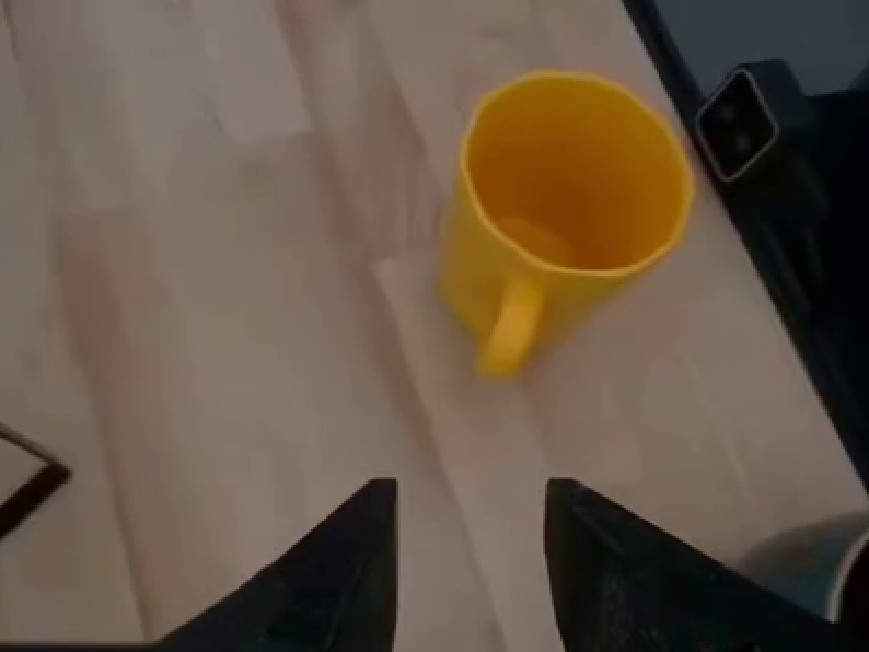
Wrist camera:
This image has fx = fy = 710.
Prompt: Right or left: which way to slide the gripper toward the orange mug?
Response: Right.

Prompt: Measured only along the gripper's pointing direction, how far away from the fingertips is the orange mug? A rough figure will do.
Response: 23 cm.

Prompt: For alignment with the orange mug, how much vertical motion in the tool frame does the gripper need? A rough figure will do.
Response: 4 cm up.

